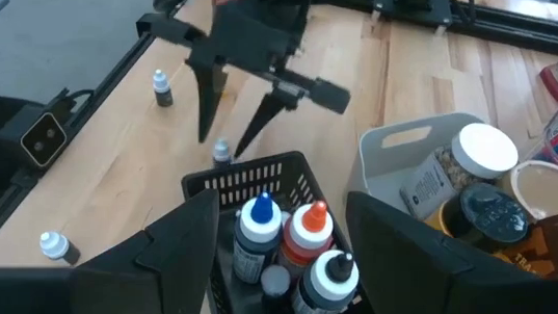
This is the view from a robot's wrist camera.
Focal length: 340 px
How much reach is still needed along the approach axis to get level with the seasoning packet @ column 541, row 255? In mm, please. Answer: 75 millimetres
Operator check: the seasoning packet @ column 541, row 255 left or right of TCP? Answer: right
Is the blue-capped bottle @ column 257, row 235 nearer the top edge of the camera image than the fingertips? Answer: no
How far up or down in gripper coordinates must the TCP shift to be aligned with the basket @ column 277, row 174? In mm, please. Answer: down by 82 millimetres
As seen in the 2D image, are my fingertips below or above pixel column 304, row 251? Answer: above
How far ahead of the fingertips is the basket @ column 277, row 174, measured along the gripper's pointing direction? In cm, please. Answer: 19.3 centimetres
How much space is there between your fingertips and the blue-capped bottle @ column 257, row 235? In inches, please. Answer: 4.8 inches
